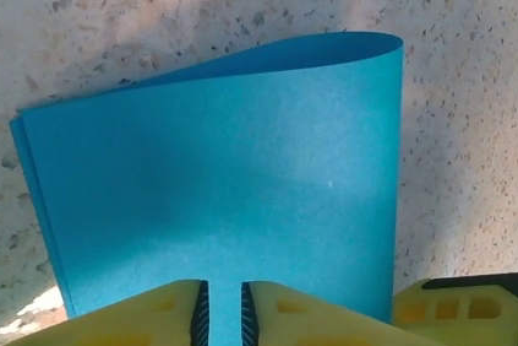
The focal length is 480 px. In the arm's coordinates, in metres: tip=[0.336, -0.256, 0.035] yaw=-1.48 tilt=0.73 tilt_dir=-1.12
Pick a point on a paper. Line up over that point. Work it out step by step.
Paper: at (232, 152)
Spot straight below the gripper: (205, 287)
Offset right in the picture ≈ 0.005 m
Offset up in the picture ≈ 0.029 m
Picture right, in the arm's axes = (cos(yaw), sin(yaw)) = (cos(-1.48), sin(-1.48)) = (0.091, -0.996)
Picture up, in the arm's axes = (-sin(yaw), cos(yaw)) = (0.996, 0.091)
Move = offset right × picture right + offset up × picture up = 0.005 × (0.091, -0.996) + 0.029 × (0.996, 0.091) = (0.029, -0.002) m
Goal = tip + move = (0.336, -0.256) + (0.029, -0.002) = (0.365, -0.258) m
Distance to move = √(0.029² + (-0.002)²) = 0.029 m
Lined up before the move (within 0.02 m)? 0.029 ≥ 0.02, so no
